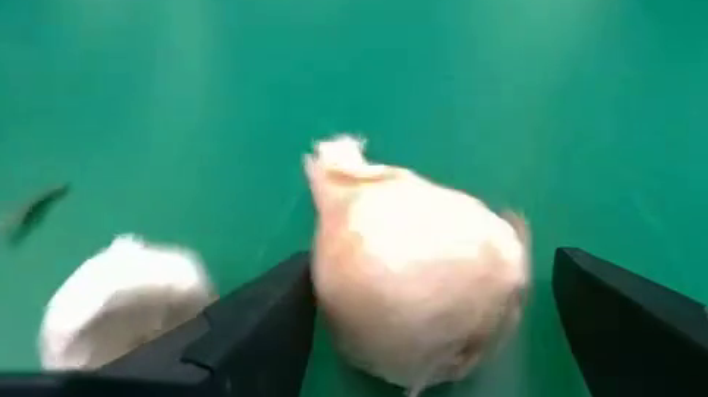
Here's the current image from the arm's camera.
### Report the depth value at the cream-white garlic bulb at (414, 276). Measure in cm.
The cream-white garlic bulb at (414, 276) sits about 8.7 centimeters away.

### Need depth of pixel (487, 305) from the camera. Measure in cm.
Its depth is about 8.9 centimeters.

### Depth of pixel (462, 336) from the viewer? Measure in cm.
The camera is 9.0 centimeters from pixel (462, 336).

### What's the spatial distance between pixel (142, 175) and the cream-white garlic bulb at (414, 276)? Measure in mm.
It's about 98 millimeters.

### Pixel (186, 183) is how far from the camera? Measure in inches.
Roughly 5.7 inches.

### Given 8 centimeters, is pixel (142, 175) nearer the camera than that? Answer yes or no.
No.

